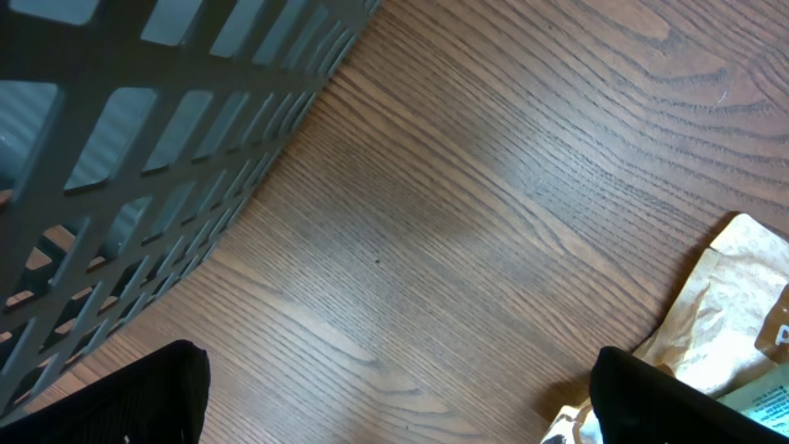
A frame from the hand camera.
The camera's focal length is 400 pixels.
Question: If the hand keeps moving straight where it points, how far until the fingertips are level with the green packet @ 757,400?
Answer: 8.2 centimeters

Question: Determine the left-right offset of the green packet @ 757,400 from the fingertips.
Answer: Right by 19.8 centimeters

Question: From the gripper's perspective, how far above or below its aim is the green packet @ 757,400?
Answer: Down by 11.0 centimeters

